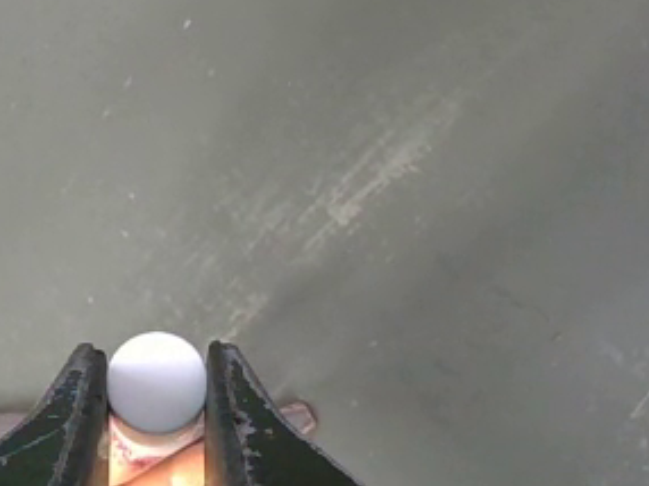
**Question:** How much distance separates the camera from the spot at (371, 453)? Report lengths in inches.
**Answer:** roughly 7.7 in

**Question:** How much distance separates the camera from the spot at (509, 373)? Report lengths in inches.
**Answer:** roughly 7.3 in

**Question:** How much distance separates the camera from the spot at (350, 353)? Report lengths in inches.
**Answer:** roughly 7.6 in

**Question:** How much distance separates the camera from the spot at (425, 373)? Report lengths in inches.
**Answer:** roughly 7.5 in

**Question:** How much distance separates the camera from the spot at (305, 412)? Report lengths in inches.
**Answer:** roughly 7.7 in

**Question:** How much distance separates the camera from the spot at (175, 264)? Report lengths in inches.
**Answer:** roughly 7.9 in

